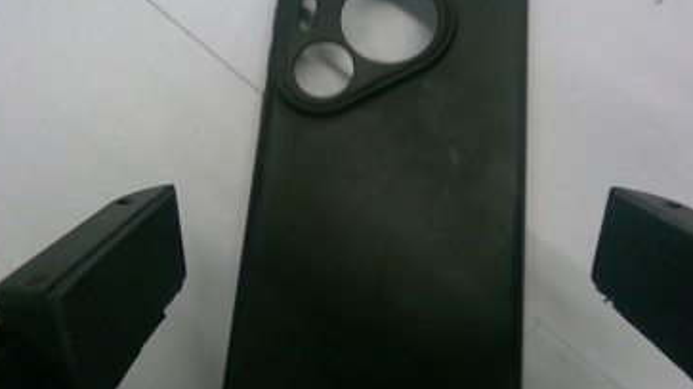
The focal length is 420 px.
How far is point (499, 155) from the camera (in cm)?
12.0
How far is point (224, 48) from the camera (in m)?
0.14
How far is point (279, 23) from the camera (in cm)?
12.8
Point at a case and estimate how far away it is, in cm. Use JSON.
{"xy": [388, 187], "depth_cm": 12.1}
